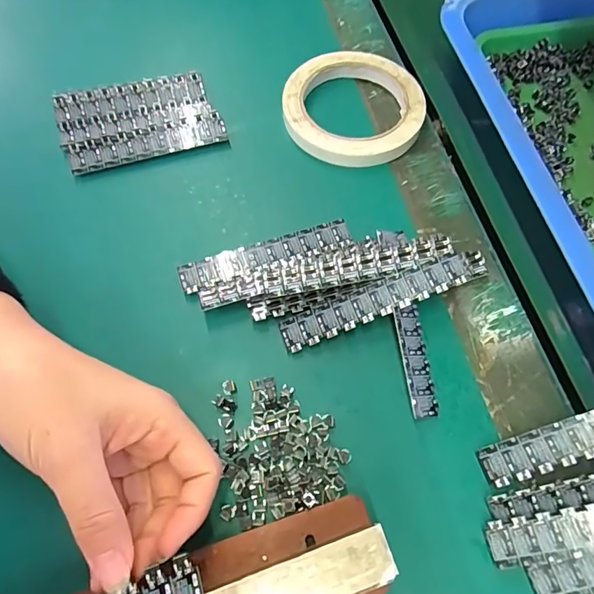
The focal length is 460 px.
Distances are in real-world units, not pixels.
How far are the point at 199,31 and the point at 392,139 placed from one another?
358mm

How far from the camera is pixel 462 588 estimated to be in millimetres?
216

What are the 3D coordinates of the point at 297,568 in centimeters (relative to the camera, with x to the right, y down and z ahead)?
(0.0, 11.0, 18.7)

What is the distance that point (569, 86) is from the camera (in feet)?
1.168

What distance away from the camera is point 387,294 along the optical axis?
0.259m

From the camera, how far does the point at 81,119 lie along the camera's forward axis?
0.333 m

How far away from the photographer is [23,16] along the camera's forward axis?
0.509 metres

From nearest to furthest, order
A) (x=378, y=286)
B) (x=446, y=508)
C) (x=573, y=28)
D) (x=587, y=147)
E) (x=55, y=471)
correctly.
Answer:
(x=55, y=471) → (x=446, y=508) → (x=378, y=286) → (x=587, y=147) → (x=573, y=28)

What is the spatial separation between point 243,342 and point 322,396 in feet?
0.186

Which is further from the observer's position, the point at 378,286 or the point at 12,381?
the point at 378,286

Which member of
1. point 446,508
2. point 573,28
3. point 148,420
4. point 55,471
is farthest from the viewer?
point 573,28

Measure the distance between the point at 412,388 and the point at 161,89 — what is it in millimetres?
274

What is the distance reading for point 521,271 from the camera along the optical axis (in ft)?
0.959

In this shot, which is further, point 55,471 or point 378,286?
point 378,286

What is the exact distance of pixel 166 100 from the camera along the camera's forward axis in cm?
34.0

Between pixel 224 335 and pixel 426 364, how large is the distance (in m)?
0.117

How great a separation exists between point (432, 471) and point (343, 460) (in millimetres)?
46

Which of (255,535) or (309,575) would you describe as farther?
(255,535)

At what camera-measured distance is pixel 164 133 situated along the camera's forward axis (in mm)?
326

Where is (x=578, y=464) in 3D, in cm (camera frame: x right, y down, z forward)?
(13.6, 8.1, 22.0)

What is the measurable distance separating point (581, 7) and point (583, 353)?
0.313 meters

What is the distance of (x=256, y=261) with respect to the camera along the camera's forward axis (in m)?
0.286

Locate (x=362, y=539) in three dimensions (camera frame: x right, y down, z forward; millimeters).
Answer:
(27, 101, 191)
